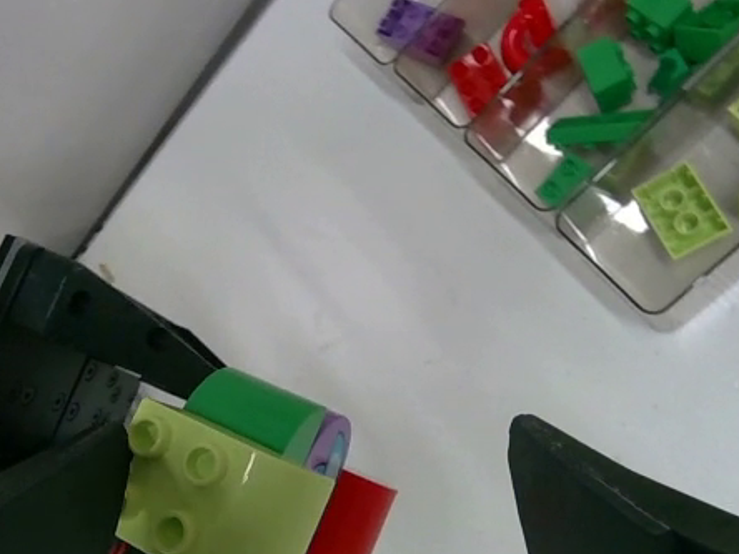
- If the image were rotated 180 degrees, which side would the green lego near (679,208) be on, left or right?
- Left
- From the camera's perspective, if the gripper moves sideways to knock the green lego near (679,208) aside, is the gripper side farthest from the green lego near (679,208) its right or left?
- Left
